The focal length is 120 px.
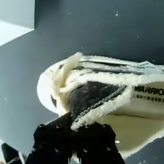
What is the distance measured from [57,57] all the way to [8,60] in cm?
18.7

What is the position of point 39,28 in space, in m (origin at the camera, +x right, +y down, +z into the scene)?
(-0.099, -0.123, 0.257)

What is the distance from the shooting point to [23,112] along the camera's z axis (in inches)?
12.23

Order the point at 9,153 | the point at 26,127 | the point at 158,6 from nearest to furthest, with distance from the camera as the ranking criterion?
the point at 158,6, the point at 26,127, the point at 9,153

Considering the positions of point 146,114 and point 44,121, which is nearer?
point 146,114

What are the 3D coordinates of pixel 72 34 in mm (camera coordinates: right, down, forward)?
(-17, -88, 222)

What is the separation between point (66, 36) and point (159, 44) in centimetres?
16.9

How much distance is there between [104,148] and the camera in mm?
73

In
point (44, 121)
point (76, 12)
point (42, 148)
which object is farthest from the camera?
point (44, 121)

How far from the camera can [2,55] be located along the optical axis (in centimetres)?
33.7

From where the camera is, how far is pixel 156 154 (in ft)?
0.558

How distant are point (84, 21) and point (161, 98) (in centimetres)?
18.2

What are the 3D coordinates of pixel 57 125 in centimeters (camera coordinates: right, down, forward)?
(-1.8, 3.4, 9.1)

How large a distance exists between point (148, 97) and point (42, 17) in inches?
10.57

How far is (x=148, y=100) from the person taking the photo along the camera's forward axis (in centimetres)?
15.6

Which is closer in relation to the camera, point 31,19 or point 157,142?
point 157,142

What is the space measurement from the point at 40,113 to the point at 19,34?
20.7 centimetres

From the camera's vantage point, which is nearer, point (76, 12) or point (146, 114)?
point (146, 114)

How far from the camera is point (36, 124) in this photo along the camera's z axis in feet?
0.962

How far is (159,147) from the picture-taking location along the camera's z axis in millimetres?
168

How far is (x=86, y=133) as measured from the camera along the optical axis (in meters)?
0.085

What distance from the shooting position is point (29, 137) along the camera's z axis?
12.43 inches

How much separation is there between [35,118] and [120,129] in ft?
0.729
